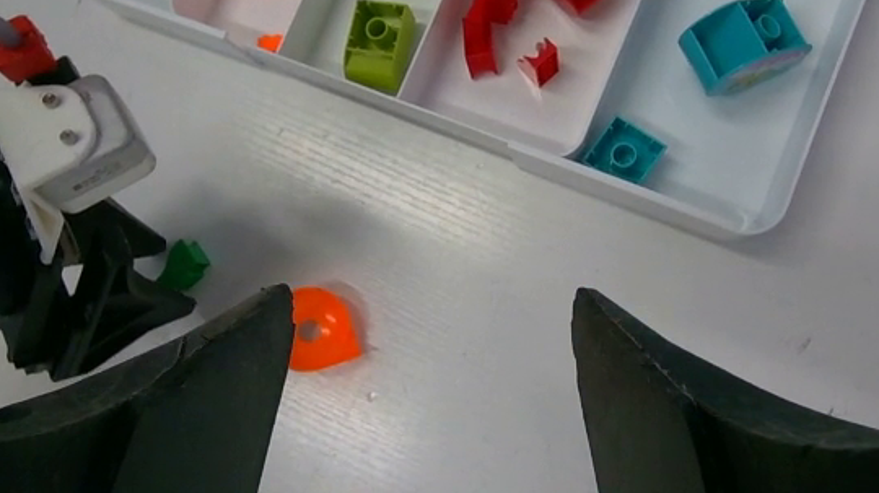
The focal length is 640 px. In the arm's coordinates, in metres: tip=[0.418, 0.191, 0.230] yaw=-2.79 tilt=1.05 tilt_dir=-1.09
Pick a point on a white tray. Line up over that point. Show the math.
White tray: at (723, 181)
Spot straight below the gripper: (527, 315)
Error right in the picture: about 0.106 m
Error up in the picture: about 0.071 m
Picture right, in the arm's axes = (cos(yaw), sin(yaw)) = (cos(-2.79), sin(-2.79)) = (-0.939, -0.344)
Picture up, in the arm's axes = (-sin(yaw), cos(yaw)) = (0.344, -0.939)
Move = error right * picture right + error up * picture up = 0.106 * (-0.939, -0.344) + 0.071 * (0.344, -0.939) = (-0.075, -0.103) m
New position = tip + move = (0.418, 0.191) + (-0.075, -0.103) = (0.343, 0.088) m
Length of the move = sqrt((-0.075)^2 + (-0.103)^2) = 0.127 m
Lined up already (within 0.02 m)? 0.127 >= 0.02, so no
